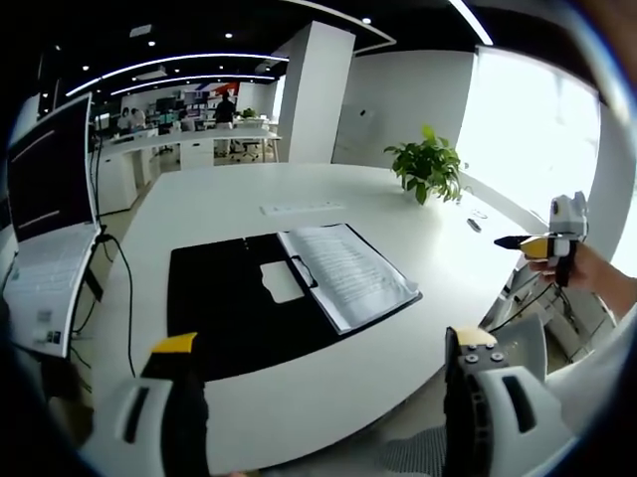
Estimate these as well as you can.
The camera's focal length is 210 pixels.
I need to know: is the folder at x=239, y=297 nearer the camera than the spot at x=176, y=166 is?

yes

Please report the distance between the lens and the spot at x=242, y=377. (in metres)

0.23

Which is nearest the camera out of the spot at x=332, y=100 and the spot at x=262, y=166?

spot at x=262, y=166

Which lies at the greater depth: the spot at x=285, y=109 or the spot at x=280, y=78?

spot at x=280, y=78

